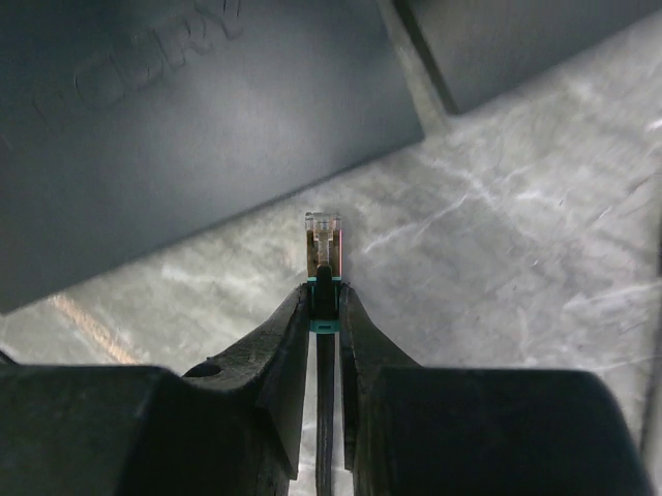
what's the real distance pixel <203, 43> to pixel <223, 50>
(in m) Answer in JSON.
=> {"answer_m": 0.006}
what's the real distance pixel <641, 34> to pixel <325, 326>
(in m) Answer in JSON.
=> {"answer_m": 0.130}
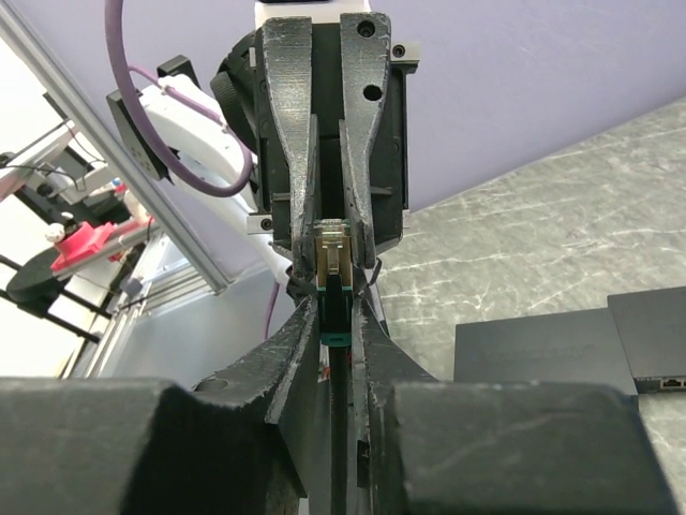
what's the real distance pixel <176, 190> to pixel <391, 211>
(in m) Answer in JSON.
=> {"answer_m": 0.608}
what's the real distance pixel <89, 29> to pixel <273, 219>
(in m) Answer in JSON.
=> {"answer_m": 0.567}
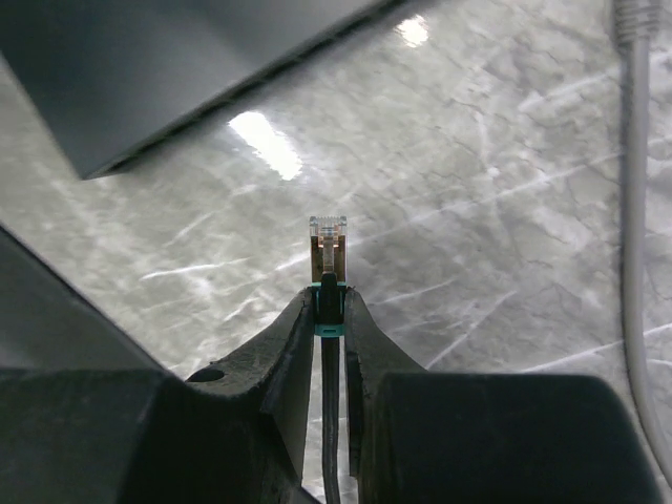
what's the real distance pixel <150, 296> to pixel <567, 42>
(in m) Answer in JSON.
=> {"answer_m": 0.200}
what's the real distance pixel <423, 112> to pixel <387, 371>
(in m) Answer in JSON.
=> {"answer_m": 0.109}
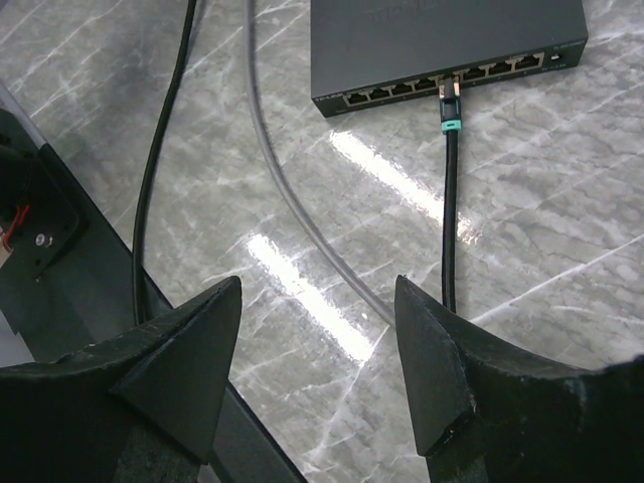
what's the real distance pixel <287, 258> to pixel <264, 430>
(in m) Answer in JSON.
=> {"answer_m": 0.110}
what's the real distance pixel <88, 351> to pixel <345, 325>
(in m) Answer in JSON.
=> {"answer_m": 0.176}
